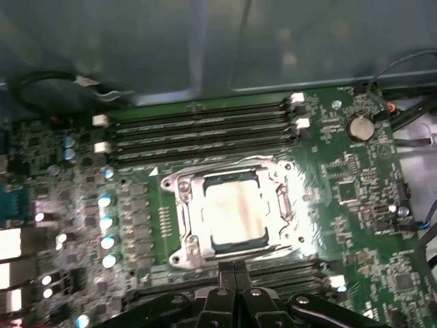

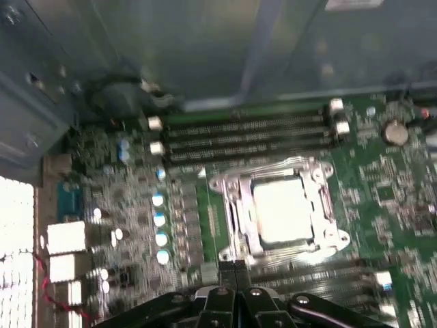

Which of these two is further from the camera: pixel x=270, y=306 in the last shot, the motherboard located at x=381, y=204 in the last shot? motherboard located at x=381, y=204 in the last shot
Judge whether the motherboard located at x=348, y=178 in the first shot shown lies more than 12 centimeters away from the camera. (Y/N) Y
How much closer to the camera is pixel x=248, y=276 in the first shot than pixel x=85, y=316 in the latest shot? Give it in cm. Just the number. 4.5
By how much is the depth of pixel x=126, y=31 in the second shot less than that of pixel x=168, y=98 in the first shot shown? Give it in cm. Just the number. 7.6
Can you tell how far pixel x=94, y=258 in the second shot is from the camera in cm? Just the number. 19.5
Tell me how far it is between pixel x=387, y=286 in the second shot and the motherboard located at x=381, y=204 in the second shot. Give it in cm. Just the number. 6.4
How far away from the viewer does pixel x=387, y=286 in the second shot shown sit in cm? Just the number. 18.8
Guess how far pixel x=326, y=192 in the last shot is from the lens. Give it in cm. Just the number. 21.3
